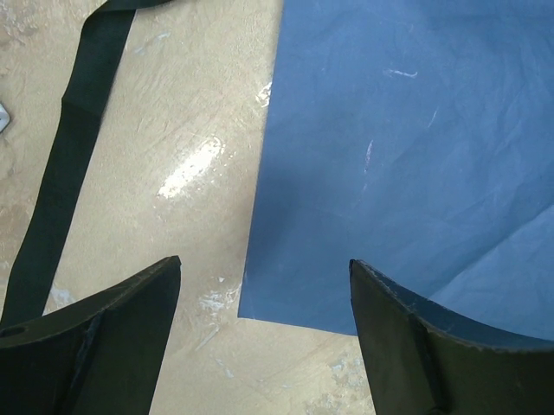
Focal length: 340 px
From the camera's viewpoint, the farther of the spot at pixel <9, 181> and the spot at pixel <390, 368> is the spot at pixel <9, 181>.
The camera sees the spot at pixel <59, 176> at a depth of 22 centimetres.
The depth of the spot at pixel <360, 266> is 13 centimetres.
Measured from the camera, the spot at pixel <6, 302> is 23 centimetres away.
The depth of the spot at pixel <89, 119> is 21 centimetres.
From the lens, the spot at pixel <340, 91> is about 21 centimetres away.
